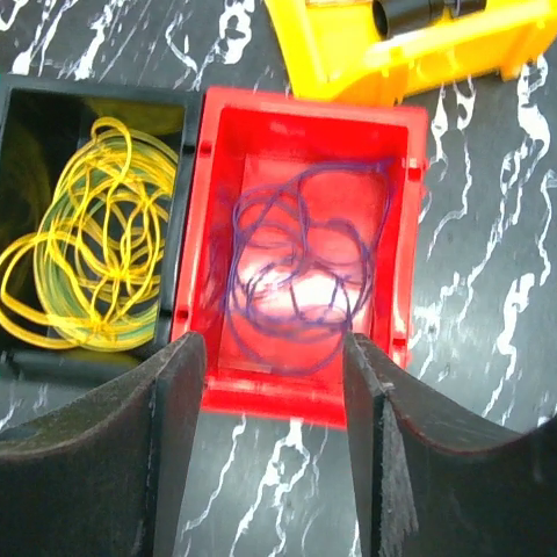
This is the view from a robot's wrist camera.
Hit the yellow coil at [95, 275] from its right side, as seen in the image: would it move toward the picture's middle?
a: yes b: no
b
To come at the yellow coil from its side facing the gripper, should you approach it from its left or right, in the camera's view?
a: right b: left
a
